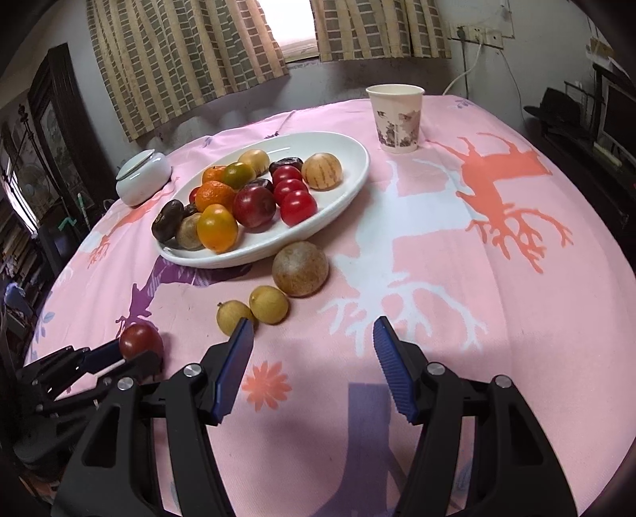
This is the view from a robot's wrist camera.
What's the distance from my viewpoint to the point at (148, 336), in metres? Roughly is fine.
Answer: 0.15 m
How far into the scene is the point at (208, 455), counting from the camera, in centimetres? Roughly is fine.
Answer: 4 cm
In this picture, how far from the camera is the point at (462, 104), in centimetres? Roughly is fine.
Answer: 35 cm
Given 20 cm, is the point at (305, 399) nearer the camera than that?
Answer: Yes
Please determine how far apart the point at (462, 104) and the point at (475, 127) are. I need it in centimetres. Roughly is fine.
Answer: 14 cm
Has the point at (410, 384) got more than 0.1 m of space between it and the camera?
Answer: No
